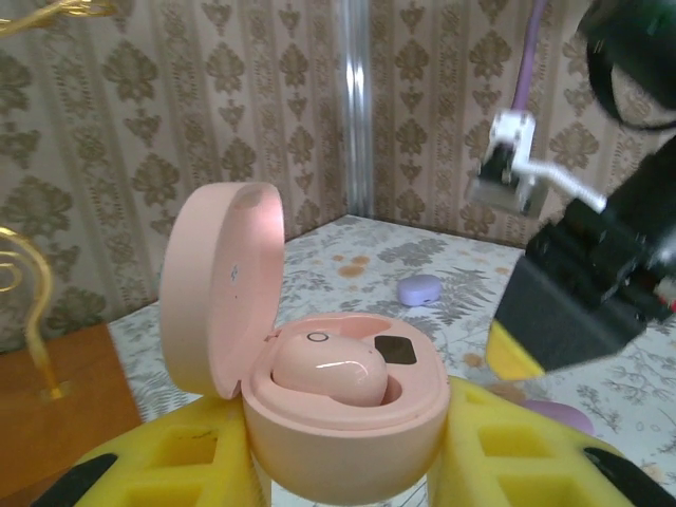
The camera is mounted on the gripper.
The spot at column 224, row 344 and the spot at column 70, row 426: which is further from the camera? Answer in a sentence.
The spot at column 70, row 426 is the farther one.

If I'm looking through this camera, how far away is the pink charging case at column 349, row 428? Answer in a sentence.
The camera is 62 millimeters from the pink charging case at column 349, row 428.

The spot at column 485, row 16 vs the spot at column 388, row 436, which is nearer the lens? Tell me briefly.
Going with the spot at column 388, row 436.

